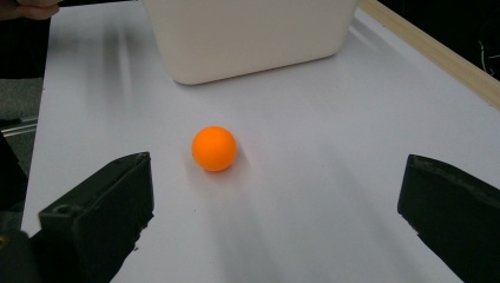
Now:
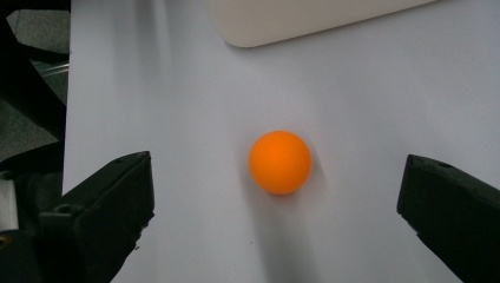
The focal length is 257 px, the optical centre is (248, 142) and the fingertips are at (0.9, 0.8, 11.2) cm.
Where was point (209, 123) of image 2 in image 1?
[162, 133]
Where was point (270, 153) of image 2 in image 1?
[206, 140]
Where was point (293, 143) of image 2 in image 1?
[223, 133]
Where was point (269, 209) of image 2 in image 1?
[208, 184]
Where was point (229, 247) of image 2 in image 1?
[179, 214]
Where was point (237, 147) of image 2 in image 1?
[184, 148]
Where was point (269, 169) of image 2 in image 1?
[206, 151]
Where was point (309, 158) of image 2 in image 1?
[235, 145]
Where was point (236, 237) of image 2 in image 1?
[184, 207]
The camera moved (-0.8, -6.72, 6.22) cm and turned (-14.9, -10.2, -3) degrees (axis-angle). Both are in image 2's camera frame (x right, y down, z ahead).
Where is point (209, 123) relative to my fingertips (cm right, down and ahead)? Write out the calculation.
Same point in image 1: (162, 133)
Lens distortion: small
Corrected for the turn = (162, 133) rotated by (14.9, 10.2, 3) degrees = (210, 62)
Parallax in y = 62 - 123 = -61 px
Pixels from centre = 62 - 142 = -80 px
Depth = (focal length × move down - pixels from centre × move ahead) / parallax = (257 × (-6.72) - (-80) × 6.22) / (-61) = (-1727.04 - (-497.6)) / (-61) = -1229.44 / (-61) = 20.2 cm
Right of the camera = (x - centre x) × depth / focal length = (209 - 248) × 20.2 / 257 = -3.1 cm
Down from the camera = (y - centre y) × depth / focal length = (123 - 142) × 20.2 / 257 = -1.5 cm
Offset = (right, down, depth) - fingertips = (-3.1, -1.5, 20.2) - (0.9, 0.8, 11.2) = (-4.0, -2.3, 9.0) cm
Between the fingers? no
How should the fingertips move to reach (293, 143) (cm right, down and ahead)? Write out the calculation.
Same point in image 1: (223, 133)
Lens distortion: small
Corrected for the turn = (223, 133) rotated by (14.9, 10.2, 3) degrees = (271, 64)
Parallax in y = 64 - 143 = -79 px
Pixels from centre = 64 - 142 = -78 px
Depth = (focal length × move down - pixels from centre × move ahead) / parallax = (257 × (-6.72) - (-78) × 6.22) / (-79) = (-1727.04 - (-485.16)) / (-79) = -1241.88 / (-79) = 15.7 cm
Right of the camera = (x - centre x) × depth / focal length = (293 - 248) × 15.7 / 257 = 2.7 cm
Down from the camera = (y - centre y) × depth / focal length = (143 - 142) × 15.7 / 257 = 0.1 cm
Offset = (right, down, depth) - fingertips = (2.7, 0.1, 15.7) - (0.9, 0.8, 11.2) = (1.8, -0.7, 4.5) cm
Between the fingers? no
